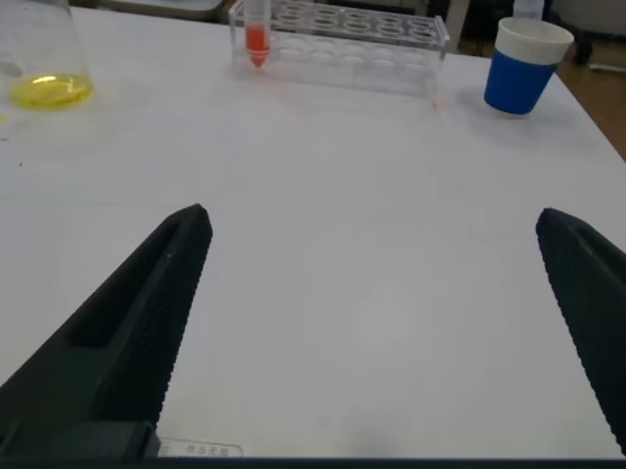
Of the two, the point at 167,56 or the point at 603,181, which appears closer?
the point at 603,181

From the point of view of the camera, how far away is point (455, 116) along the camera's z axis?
47.7cm

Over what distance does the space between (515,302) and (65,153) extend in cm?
38.9

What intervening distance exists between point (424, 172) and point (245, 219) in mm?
174

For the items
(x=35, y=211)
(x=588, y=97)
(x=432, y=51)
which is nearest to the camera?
(x=35, y=211)

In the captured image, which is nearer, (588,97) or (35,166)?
(35,166)

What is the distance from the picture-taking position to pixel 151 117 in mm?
436

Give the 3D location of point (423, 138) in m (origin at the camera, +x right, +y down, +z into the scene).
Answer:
(0.116, -0.101, 0.438)

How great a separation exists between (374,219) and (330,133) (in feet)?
0.441

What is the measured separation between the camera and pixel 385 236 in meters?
0.328

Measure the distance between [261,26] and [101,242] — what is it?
30.6 cm

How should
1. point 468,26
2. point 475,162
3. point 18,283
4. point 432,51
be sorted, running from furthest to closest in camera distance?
point 468,26 > point 432,51 > point 475,162 > point 18,283

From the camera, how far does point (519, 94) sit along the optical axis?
1.493 feet

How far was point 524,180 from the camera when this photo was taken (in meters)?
0.392

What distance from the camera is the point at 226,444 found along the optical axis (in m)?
0.214

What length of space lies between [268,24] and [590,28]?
11.817 feet

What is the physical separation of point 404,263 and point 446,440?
12.6cm

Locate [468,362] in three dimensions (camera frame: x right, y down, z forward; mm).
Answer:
(95, 78, 251)

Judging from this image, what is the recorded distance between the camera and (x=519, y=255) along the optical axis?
1.044 ft

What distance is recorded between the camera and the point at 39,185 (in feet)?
1.148

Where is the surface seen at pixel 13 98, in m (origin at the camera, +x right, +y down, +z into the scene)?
(-0.299, -0.137, 0.443)

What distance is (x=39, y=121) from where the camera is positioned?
16.45 inches

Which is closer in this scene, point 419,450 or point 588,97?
point 419,450
